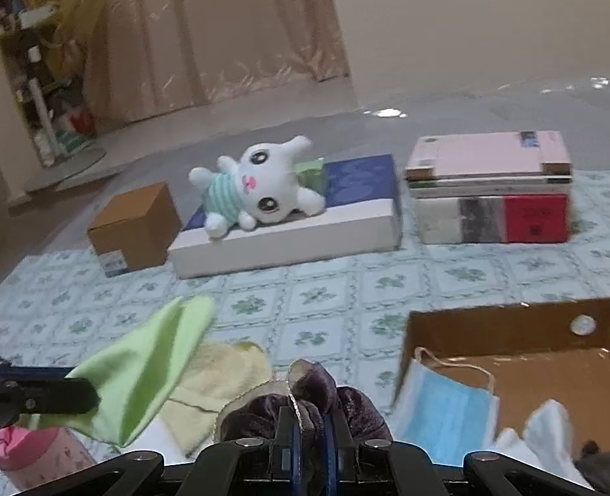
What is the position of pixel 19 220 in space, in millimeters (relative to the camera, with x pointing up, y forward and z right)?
(144, 1802, -1183)

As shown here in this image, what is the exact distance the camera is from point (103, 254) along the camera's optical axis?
0.826 m

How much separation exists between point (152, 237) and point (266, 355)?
365 millimetres

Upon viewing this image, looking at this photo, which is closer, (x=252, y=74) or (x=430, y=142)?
(x=430, y=142)

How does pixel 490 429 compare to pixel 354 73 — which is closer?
pixel 490 429

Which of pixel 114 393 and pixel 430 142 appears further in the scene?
pixel 430 142

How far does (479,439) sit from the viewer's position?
359 mm

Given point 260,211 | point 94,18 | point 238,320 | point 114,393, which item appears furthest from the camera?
point 94,18

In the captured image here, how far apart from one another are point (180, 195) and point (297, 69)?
127.2cm

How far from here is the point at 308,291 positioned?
653 millimetres

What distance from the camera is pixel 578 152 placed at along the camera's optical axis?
857 mm

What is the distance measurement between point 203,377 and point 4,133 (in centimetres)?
179.6

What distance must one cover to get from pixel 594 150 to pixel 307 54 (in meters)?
1.496

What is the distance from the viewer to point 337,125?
1.304 meters

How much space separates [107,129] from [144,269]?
1814 millimetres

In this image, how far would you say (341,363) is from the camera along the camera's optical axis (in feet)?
1.693

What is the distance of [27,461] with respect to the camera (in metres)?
0.340

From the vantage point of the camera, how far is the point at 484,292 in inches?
22.04

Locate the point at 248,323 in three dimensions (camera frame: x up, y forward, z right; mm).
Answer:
(-96, 623, -72)

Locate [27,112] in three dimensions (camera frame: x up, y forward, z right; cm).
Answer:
(63.1, 187.0, -121.5)

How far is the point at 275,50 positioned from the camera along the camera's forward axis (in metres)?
2.107

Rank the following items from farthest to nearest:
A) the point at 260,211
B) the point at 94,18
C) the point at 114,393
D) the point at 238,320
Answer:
1. the point at 94,18
2. the point at 260,211
3. the point at 238,320
4. the point at 114,393

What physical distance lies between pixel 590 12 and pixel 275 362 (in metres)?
1.408
